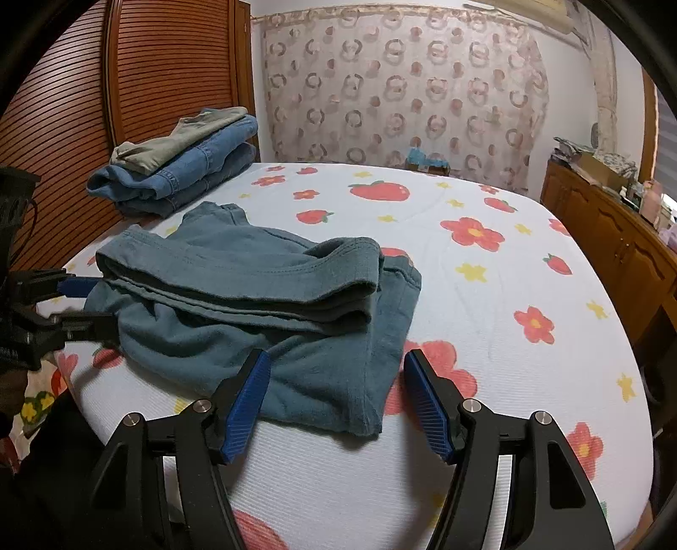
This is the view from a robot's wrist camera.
Between pixel <191, 431> and pixel <323, 218>, the one that lies farther from the camera is pixel <323, 218>.
The distance from the camera to pixel <275, 413> is 111 millimeters.
Measured from the camera, pixel <355, 144> is 1804 millimeters away.
